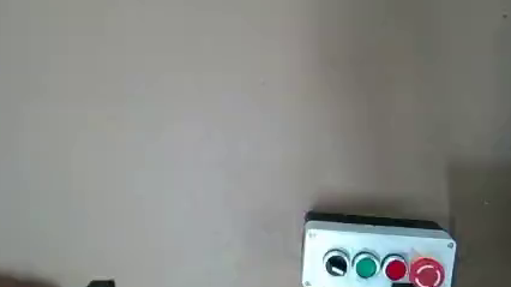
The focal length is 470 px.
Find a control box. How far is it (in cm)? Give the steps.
Pixel: (376, 241)
Edges: (302, 249), (454, 262)
Size in pixels = sqrt((454 - 302)^2 + (262 - 249)^2) = 153 px
True size: about 17.3 cm
Depth = focal length * true size / size in pixels = 470 * 17.3 / 153 = 53.1 cm
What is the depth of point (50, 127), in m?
0.58
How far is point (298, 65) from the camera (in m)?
0.57
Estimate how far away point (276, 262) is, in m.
0.60
